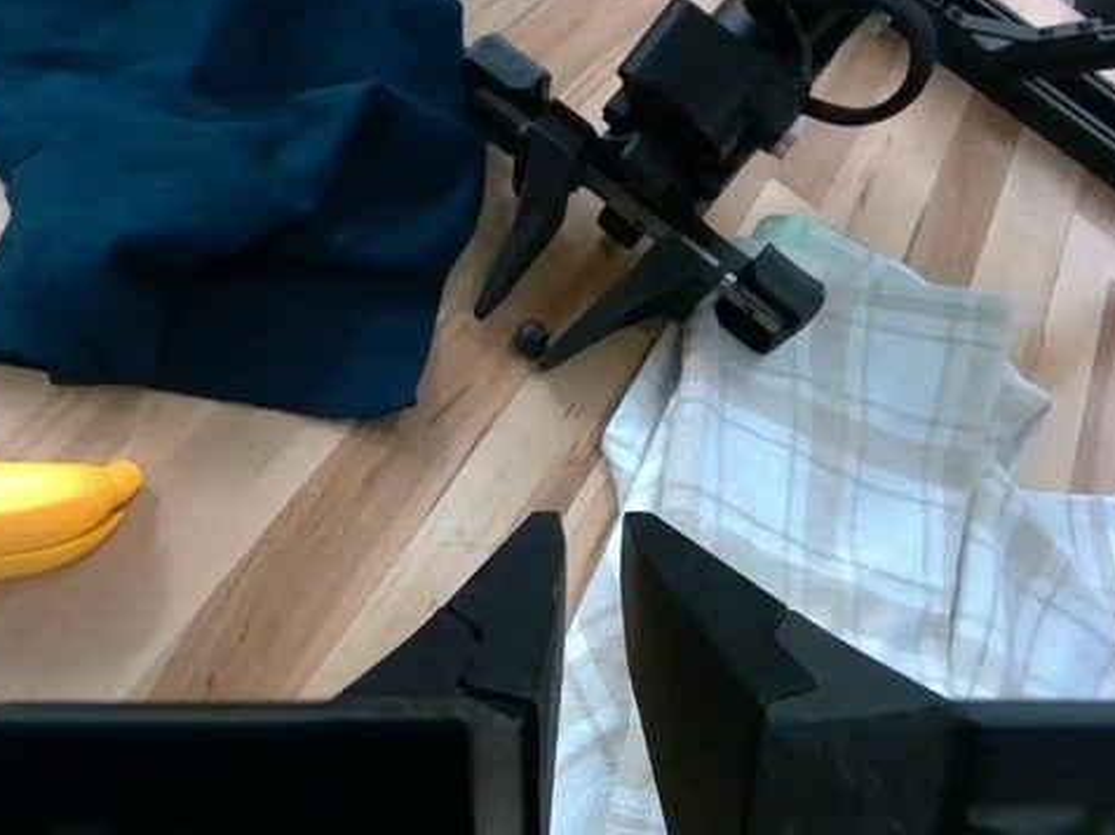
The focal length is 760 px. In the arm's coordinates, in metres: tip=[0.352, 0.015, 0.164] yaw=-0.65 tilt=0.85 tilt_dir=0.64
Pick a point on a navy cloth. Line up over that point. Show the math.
Navy cloth: at (226, 181)
Spot straight below the gripper: (411, 692)
Gap right in the picture ≈ -0.086 m
Gap up in the picture ≈ 0.168 m
Picture right, in the arm's axes = (cos(yaw), sin(yaw)) = (cos(-0.65), sin(-0.65)) = (0.796, -0.605)
Picture up, in the arm's axes = (-sin(yaw), cos(yaw)) = (0.605, 0.796)
Move = gap right · picture right + gap up · picture up = -0.086 · (0.796, -0.605) + 0.168 · (0.605, 0.796) = (0.033, 0.186) m
New position = tip + move = (0.352, 0.015) + (0.033, 0.186) = (0.385, 0.201) m
Distance to move = √(0.033² + 0.186²) = 0.189 m
Lined up already (within 0.02 m)? 0.189 ≥ 0.02, so no
